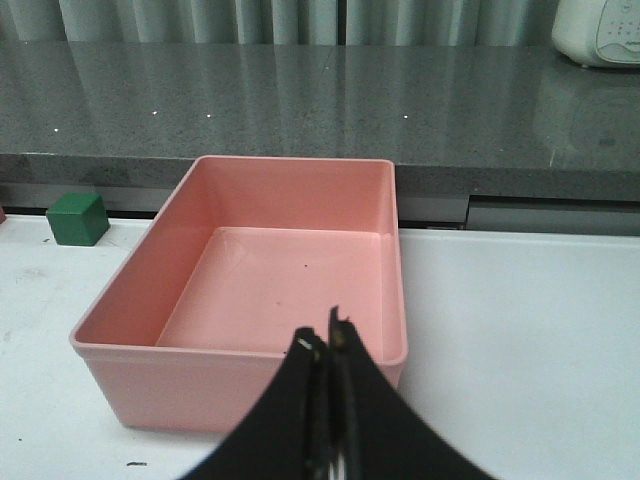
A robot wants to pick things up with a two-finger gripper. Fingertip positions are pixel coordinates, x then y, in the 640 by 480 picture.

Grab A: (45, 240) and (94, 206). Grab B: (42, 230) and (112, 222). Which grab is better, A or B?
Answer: B

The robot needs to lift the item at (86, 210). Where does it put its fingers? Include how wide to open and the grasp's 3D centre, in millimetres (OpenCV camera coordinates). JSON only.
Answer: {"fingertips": [[46, 223], [111, 226]], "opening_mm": 85, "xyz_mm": [-304, -4, 634]}

